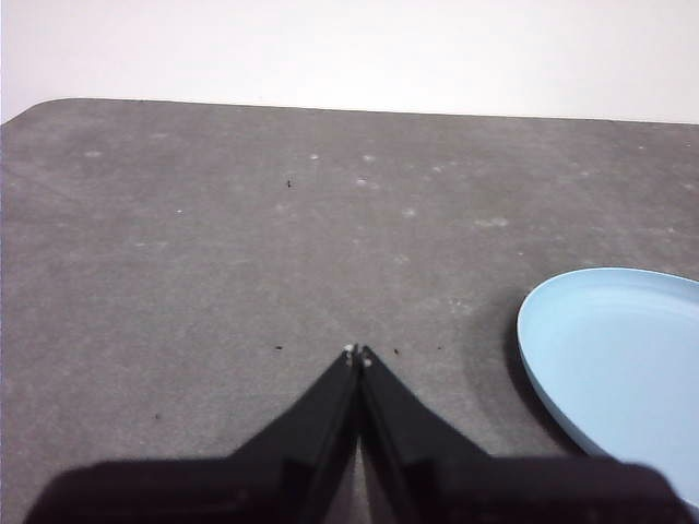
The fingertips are 116 mm off the work surface.
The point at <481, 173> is 0 mm above the work surface.
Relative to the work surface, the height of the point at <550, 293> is 22 mm.
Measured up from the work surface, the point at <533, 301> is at 24 mm.
